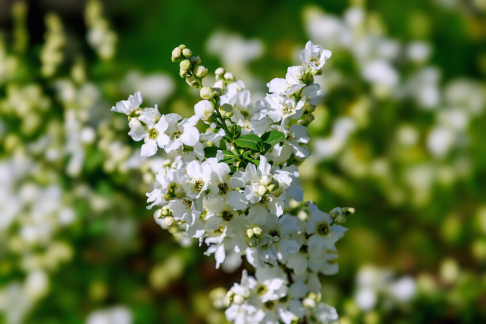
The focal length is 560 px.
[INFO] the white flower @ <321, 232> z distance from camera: 38 centimeters
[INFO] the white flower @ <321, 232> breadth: 3 centimeters
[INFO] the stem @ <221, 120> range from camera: 36 centimeters
